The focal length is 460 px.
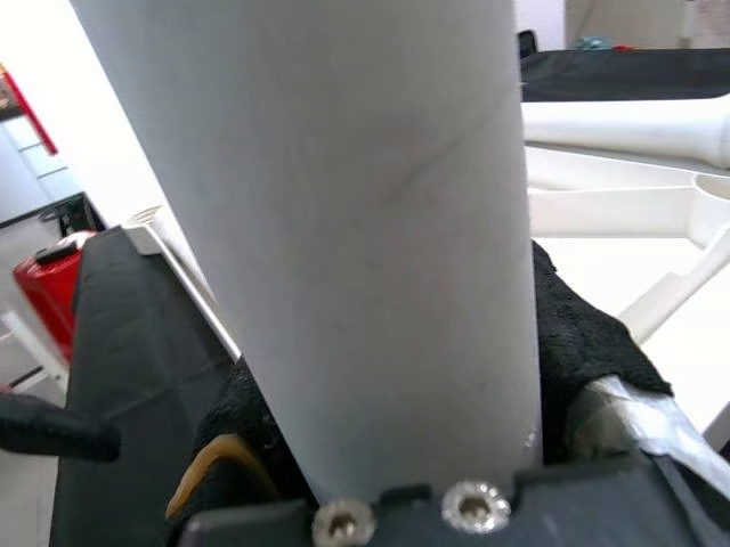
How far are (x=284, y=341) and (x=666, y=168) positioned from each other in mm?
332

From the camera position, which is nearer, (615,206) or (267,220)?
(267,220)

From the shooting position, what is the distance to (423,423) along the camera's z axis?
6.1cm

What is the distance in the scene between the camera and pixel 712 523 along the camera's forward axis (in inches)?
2.22

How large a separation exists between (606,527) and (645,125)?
0.336 metres

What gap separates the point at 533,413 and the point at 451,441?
1.2 centimetres

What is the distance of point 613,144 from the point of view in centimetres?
33.8

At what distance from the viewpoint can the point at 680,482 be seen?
0.060 m

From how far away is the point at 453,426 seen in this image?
0.061m

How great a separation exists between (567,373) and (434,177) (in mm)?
33

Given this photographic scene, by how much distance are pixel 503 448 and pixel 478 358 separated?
0.044 feet

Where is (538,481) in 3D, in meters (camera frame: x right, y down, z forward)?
(0.023, 0.029, 0.062)

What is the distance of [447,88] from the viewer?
4.9 centimetres

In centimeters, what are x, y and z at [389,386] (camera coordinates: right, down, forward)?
(0.3, 1.5, 6.0)

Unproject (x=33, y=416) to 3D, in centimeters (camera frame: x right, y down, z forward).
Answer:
(-14.0, 6.2, 19.2)

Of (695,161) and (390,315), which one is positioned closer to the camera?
(390,315)

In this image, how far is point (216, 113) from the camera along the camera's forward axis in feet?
0.155

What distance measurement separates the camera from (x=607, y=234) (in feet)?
1.009

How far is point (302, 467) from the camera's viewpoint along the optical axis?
0.207 feet
